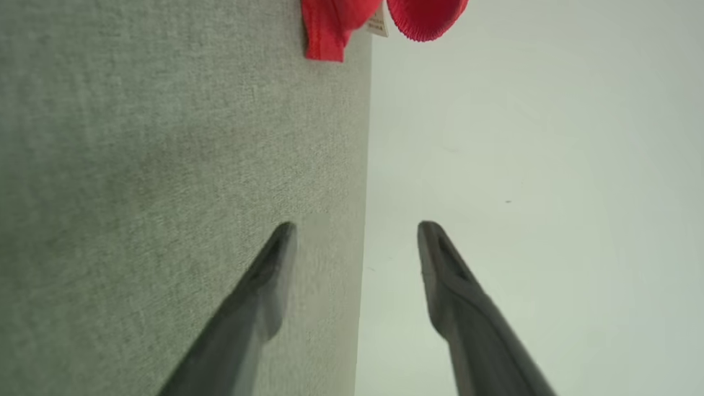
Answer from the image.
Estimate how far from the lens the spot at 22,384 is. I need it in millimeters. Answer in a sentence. Along the camera's viewing axis, the spot at 22,384 is 89 mm out.
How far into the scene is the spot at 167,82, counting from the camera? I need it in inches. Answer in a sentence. From where the picture was taken, the spot at 167,82 is about 4.4 in away.
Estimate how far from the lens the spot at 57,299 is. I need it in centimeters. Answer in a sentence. Relative to the camera, the spot at 57,299 sits at a depth of 9.4 cm.
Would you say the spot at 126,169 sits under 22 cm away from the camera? yes
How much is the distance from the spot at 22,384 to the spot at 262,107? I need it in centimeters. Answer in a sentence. From the spot at 22,384 to the spot at 262,107 it is 13.0 cm.
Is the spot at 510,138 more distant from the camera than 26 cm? yes
